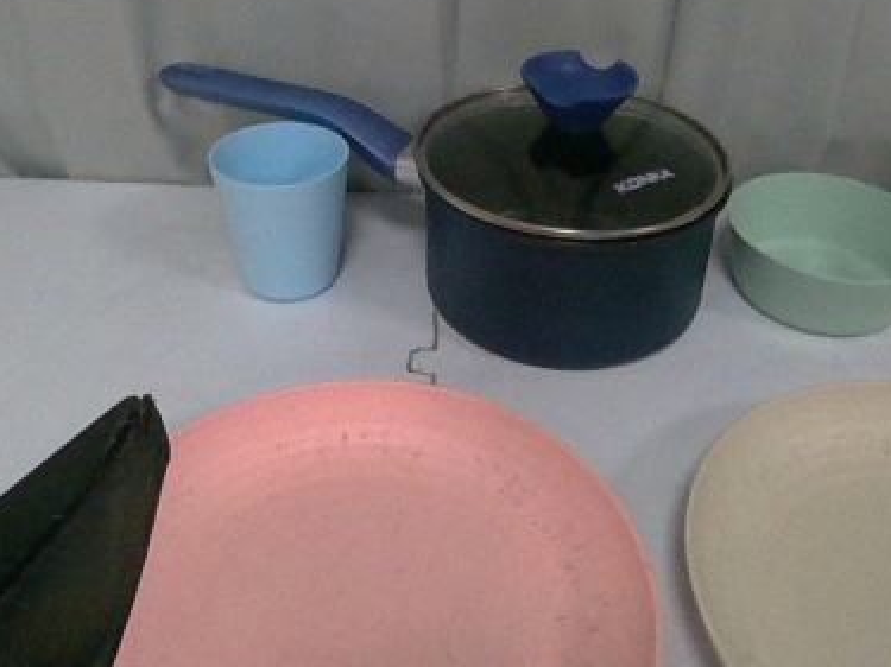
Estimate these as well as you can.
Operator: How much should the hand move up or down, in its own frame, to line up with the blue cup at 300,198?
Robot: Shift 17.8 centimetres down.
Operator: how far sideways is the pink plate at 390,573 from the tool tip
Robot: For the pink plate at 390,573: 3.1 centimetres left.
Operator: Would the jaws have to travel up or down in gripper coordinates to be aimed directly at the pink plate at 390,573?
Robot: Go down.
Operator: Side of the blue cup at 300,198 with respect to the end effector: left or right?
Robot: Looks like left.
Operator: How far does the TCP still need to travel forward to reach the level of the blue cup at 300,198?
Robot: Approximately 36.1 centimetres.
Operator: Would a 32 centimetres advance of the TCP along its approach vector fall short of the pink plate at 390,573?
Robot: nope
